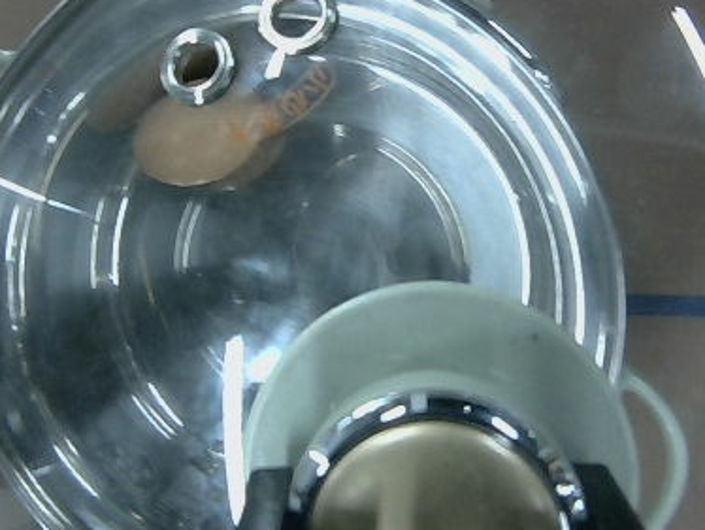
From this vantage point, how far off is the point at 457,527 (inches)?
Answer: Its depth is about 5.1 in.
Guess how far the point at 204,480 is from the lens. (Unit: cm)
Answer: It's about 24.7 cm away.
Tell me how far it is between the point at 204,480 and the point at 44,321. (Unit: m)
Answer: The distance is about 0.064 m.
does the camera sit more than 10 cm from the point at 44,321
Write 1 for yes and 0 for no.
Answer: 1
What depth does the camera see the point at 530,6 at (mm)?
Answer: Estimated at 403 mm.
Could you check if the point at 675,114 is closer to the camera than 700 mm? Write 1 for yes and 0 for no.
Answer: 1
